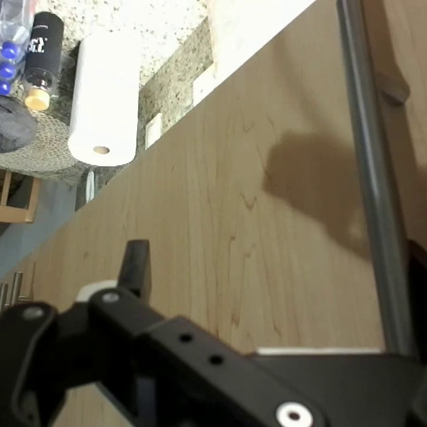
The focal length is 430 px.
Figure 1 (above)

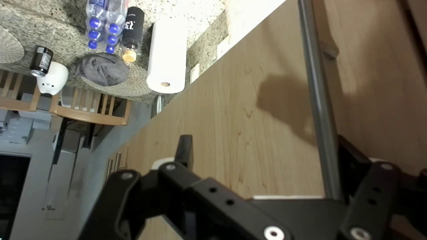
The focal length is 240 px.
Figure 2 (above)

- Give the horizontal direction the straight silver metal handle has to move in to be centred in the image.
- left
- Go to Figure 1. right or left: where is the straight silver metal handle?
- right
